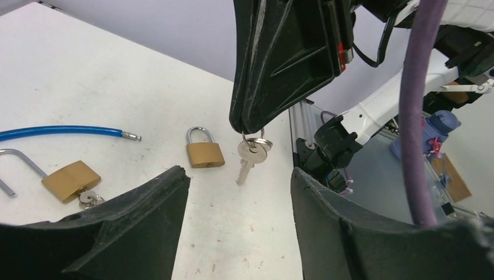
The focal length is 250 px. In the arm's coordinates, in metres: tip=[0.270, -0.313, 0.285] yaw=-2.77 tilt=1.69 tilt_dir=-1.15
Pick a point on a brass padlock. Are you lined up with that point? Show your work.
Brass padlock: at (203, 151)
Going straight down, the gripper lands: below the picture
Error right in the picture ≈ 0.017 m
Error up in the picture ≈ 0.248 m
Picture right, in the arm's axes = (cos(yaw), sin(yaw)) = (cos(-2.77), sin(-2.77)) = (-0.932, -0.363)
Picture up, in the arm's axes = (-sin(yaw), cos(yaw)) = (0.363, -0.932)
Move = error right * picture right + error up * picture up = 0.017 * (-0.932, -0.363) + 0.248 * (0.363, -0.932) = (0.074, -0.237) m
New position = tip + move = (0.270, -0.313) + (0.074, -0.237) = (0.344, -0.550) m
Distance to move = sqrt(0.074^2 + (-0.237)^2) = 0.248 m
Lined up (within 0.02 m)? 0.248 >= 0.02, so no
